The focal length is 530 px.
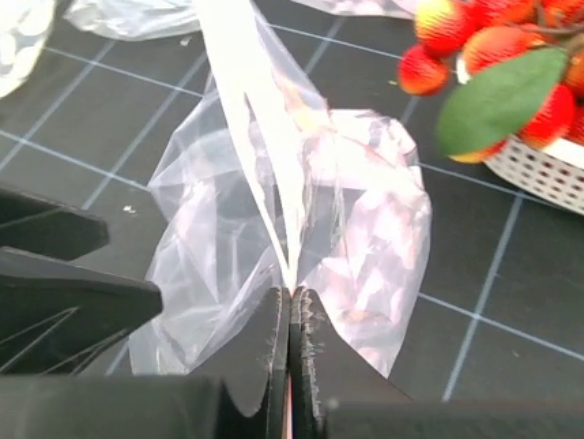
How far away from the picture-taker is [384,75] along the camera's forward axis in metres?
0.483

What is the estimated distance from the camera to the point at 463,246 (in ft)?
1.262

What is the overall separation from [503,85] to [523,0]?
8.7cm

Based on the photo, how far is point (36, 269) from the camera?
155mm

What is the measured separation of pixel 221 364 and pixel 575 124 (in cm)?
31.5

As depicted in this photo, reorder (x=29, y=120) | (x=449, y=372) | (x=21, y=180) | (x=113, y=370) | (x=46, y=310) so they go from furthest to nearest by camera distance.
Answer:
1. (x=29, y=120)
2. (x=21, y=180)
3. (x=113, y=370)
4. (x=449, y=372)
5. (x=46, y=310)

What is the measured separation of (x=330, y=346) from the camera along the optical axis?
0.321 ft

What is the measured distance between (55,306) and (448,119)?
23.9 centimetres

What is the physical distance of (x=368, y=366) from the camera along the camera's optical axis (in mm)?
89

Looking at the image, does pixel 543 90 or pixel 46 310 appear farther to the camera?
pixel 543 90

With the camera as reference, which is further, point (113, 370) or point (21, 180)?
point (21, 180)

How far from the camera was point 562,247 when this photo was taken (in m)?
0.374

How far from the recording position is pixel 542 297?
1.171 ft

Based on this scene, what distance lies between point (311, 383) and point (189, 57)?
49.1 centimetres

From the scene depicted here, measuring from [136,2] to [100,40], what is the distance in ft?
0.179

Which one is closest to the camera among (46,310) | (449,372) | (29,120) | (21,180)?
(46,310)

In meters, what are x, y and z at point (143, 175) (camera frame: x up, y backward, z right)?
(0.037, -0.456, -0.126)

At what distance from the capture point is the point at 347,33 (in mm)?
518

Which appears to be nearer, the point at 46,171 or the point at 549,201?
the point at 549,201

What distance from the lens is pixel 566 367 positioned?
0.331m

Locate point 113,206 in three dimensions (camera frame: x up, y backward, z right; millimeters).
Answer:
(10, -442, -147)

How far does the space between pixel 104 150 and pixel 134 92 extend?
71 millimetres

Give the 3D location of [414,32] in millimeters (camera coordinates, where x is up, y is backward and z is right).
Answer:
(177, -508, 116)
